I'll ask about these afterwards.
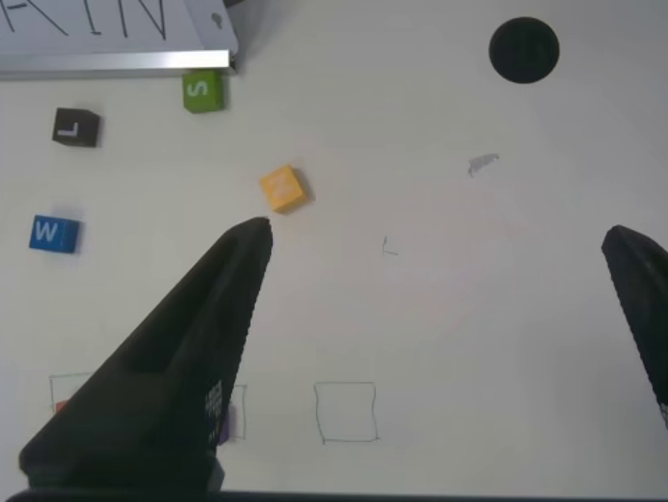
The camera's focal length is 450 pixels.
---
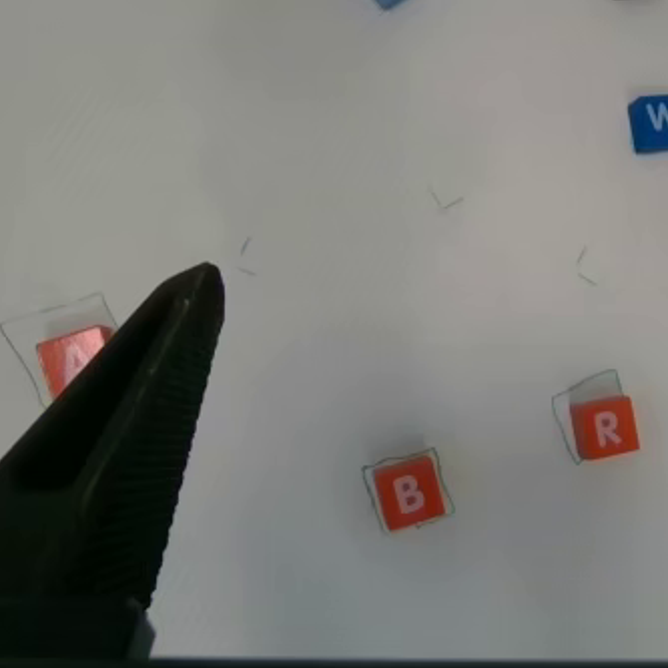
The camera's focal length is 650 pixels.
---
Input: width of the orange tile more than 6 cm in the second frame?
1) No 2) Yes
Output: 1)
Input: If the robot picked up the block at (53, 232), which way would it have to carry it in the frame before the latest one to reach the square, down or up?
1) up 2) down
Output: 2)
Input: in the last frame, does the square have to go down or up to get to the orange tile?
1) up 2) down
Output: 2)
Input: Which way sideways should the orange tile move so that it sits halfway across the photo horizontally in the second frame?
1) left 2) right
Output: 1)
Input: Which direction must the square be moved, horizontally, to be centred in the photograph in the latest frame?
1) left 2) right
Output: 1)
